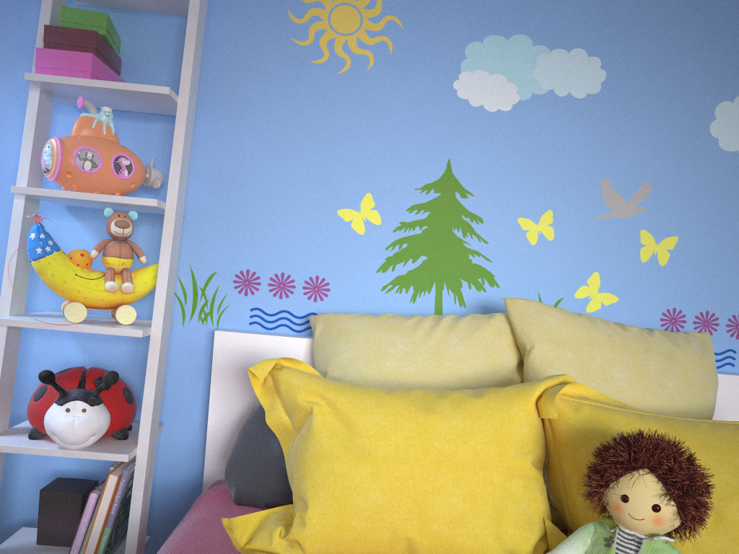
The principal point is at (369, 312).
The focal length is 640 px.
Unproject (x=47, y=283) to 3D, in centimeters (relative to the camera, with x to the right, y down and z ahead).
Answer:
(-75, -7, 149)

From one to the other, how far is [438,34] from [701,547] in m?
1.40

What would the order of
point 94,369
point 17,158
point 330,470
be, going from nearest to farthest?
point 330,470 < point 94,369 < point 17,158

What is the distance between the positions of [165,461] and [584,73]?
5.25 feet

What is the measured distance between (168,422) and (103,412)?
1.13 feet

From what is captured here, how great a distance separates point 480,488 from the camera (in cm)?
113

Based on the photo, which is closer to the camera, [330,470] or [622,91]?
[330,470]

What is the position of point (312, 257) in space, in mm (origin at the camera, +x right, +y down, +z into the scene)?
(-160, -152, 1784)

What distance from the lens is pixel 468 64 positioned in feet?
5.80

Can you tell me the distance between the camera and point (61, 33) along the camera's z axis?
1.52 metres

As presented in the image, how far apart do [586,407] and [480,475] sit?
10.7 inches

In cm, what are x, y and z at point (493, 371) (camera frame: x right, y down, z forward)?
(29, 14, 149)

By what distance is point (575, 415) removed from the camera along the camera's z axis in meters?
1.23

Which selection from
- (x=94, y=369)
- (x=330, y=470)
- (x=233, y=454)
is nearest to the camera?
(x=330, y=470)

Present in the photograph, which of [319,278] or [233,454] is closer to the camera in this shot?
[233,454]

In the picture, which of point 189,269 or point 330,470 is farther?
point 189,269

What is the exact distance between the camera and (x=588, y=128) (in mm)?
1790

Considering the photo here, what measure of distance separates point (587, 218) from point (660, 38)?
535 mm

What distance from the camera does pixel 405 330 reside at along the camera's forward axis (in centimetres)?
155

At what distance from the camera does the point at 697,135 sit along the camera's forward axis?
5.91 feet

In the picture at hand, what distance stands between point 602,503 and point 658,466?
0.44 ft

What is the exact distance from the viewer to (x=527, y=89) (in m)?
1.78

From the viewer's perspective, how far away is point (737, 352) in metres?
1.84
